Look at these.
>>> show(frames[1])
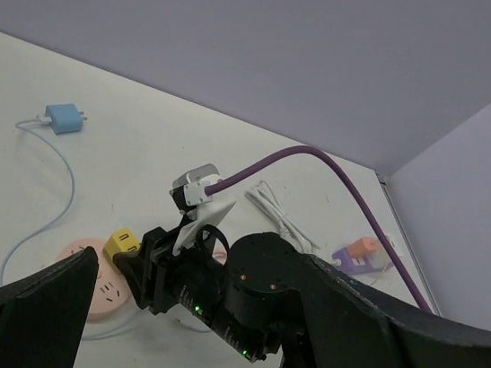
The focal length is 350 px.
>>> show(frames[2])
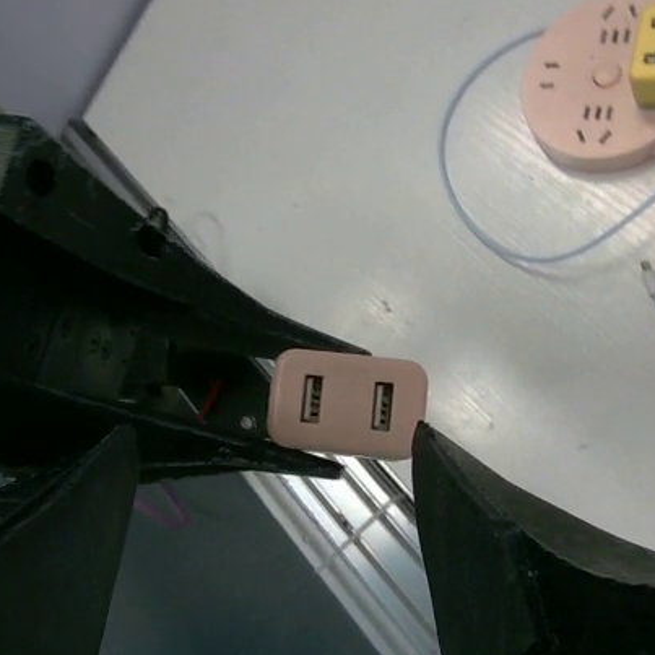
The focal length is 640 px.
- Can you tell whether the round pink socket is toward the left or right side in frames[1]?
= left
